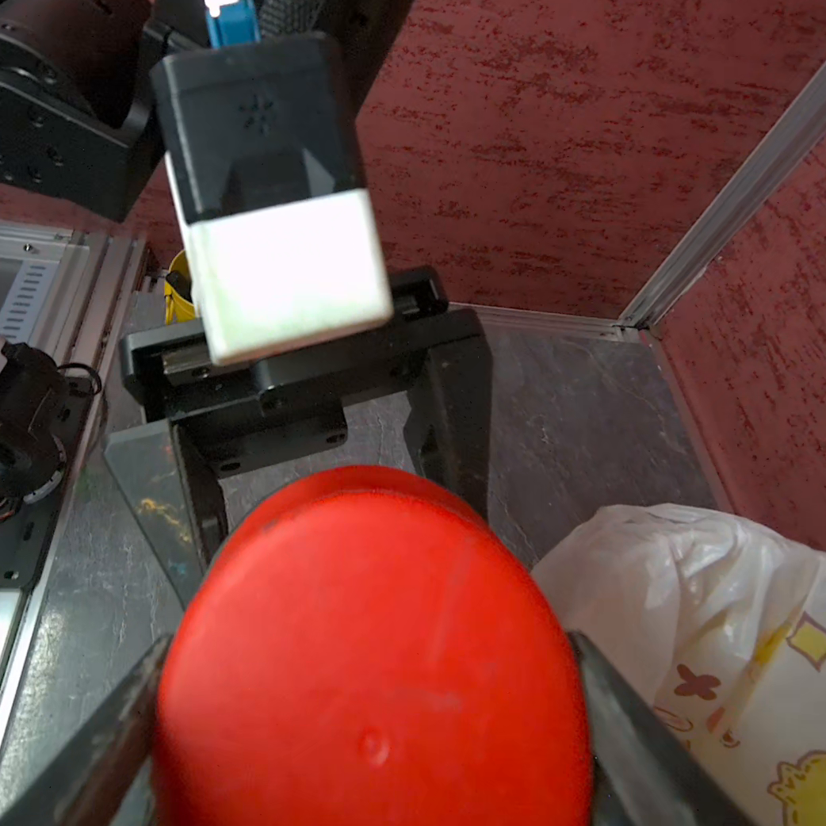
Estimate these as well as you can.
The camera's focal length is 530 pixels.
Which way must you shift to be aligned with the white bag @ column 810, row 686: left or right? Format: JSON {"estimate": "right"}
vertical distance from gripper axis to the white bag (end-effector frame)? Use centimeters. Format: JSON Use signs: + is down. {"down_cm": 15.1}
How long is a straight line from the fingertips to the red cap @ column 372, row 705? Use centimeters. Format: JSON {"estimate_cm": 2.3}
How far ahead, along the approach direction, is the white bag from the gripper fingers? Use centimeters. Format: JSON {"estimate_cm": 10.3}
